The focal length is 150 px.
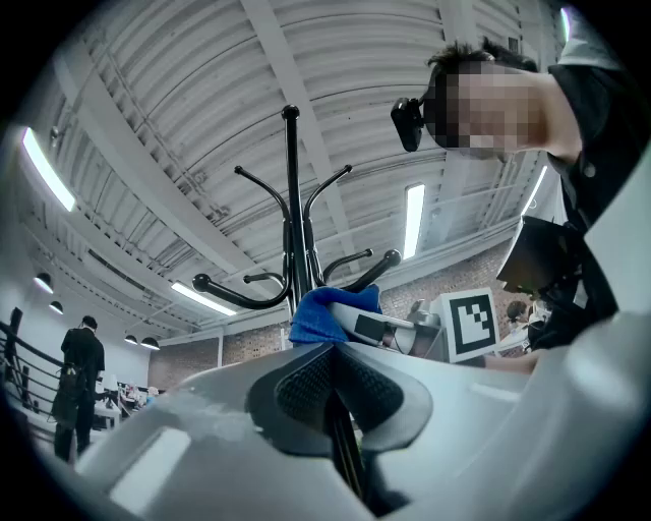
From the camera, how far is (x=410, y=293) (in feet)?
8.325

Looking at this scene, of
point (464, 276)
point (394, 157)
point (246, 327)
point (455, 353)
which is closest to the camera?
point (455, 353)

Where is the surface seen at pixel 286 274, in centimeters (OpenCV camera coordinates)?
(-5.2, 1.0, 18.1)

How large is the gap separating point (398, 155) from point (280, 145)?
1.237 metres

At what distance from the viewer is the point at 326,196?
1.480m

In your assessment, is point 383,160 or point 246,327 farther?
point 246,327

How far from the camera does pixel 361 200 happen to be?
1827 mm

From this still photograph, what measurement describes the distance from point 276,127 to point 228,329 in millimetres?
3849

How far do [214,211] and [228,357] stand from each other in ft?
9.937

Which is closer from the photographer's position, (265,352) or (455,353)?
(455,353)

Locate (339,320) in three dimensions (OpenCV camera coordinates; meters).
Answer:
(0.010, 0.057, 0.159)

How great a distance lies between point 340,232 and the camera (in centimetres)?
191.3

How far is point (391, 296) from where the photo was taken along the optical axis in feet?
8.547

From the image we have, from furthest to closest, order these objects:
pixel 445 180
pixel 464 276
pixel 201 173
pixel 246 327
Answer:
pixel 246 327, pixel 464 276, pixel 445 180, pixel 201 173

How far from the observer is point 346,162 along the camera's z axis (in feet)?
4.647

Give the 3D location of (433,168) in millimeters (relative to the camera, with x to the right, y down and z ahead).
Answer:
(1327, -1254, 1559)

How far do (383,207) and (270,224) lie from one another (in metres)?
1.517

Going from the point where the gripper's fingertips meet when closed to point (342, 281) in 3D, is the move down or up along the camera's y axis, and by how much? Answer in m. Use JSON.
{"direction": "down", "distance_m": 0.205}

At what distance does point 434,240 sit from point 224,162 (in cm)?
329.8

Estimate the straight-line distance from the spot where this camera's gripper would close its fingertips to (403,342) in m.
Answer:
0.070

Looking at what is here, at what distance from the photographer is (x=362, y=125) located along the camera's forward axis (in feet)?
3.724

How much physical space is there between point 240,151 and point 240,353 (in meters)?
3.476

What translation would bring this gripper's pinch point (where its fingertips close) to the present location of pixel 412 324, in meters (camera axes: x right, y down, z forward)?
(0.073, 0.003, 0.026)

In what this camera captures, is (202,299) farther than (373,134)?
Yes

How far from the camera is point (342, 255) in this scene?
2.613m

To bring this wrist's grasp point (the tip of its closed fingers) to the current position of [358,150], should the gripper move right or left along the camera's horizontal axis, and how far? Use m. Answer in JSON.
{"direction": "right", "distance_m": 0.280}

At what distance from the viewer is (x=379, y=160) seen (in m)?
1.442
